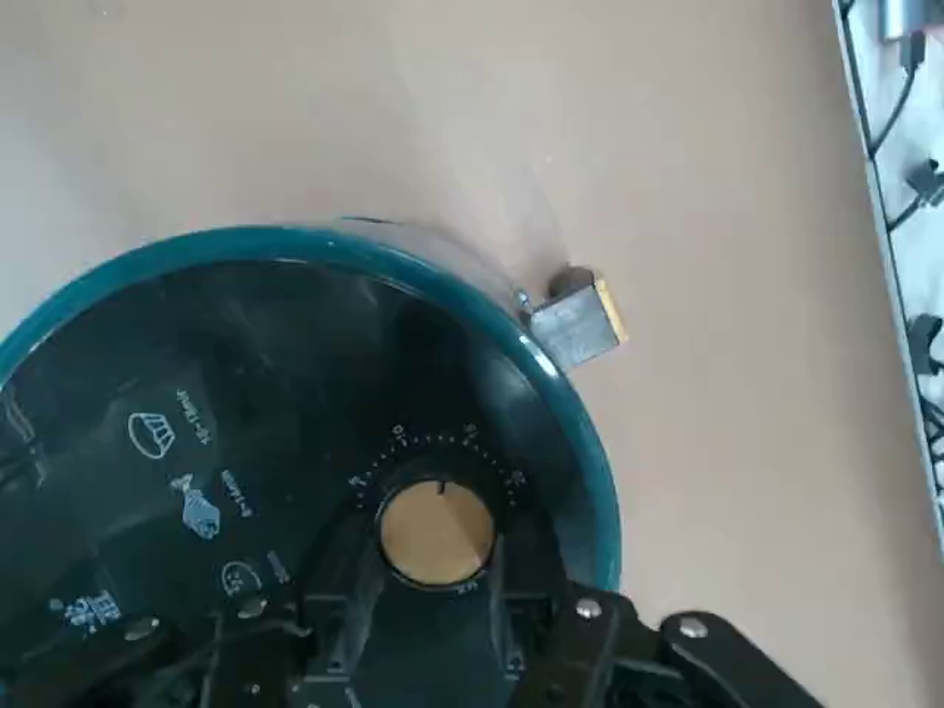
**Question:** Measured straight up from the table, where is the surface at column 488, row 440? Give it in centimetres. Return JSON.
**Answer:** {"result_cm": 26.1}

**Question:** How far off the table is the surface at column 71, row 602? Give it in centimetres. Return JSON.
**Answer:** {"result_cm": 26.2}

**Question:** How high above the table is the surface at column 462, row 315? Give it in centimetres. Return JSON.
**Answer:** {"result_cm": 25.9}

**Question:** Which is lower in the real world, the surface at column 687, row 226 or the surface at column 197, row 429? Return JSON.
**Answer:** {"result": "surface at column 687, row 226"}

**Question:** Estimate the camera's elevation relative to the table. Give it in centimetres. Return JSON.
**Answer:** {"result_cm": 42.2}

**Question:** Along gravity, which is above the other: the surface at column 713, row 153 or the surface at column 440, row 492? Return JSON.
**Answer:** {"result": "surface at column 440, row 492"}

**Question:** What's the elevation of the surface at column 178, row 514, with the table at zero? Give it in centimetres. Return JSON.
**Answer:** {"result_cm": 26.2}

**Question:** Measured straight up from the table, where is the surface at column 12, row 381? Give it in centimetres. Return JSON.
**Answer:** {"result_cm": 26.1}

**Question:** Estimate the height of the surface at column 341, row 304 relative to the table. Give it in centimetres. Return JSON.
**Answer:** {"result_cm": 26.0}

